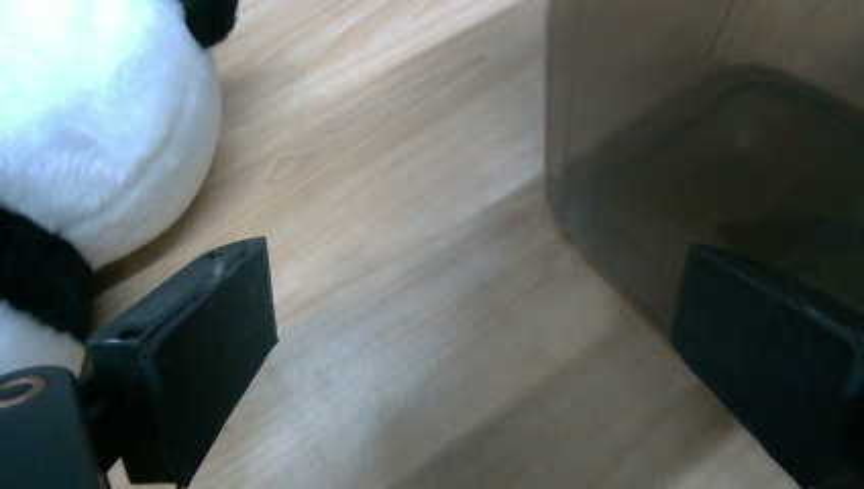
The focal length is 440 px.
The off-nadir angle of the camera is 30 deg.
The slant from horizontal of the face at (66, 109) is 56 deg.
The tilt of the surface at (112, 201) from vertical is 3 deg.
